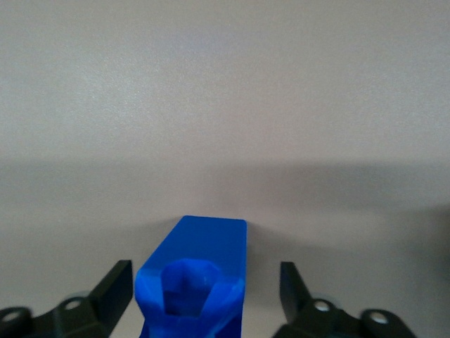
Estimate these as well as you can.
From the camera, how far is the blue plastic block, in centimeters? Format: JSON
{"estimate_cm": 12}

